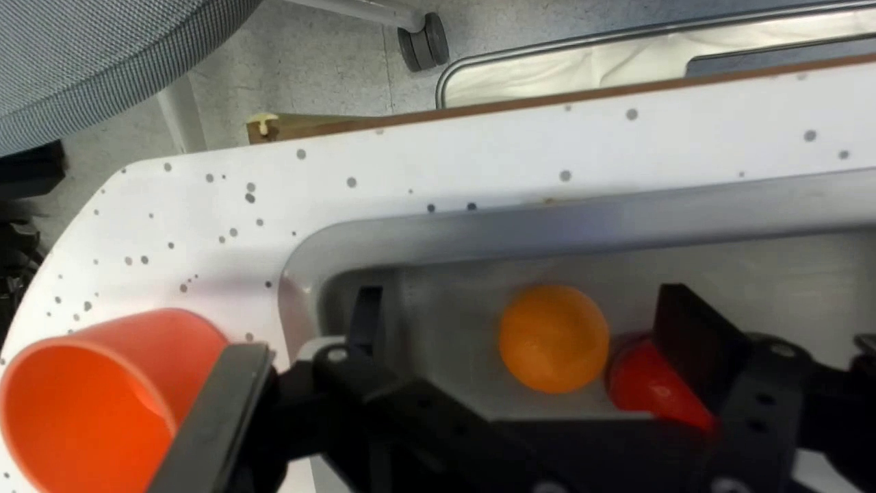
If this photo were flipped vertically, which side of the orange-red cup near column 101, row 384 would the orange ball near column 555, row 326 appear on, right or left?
right
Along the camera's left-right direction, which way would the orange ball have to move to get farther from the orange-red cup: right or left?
right
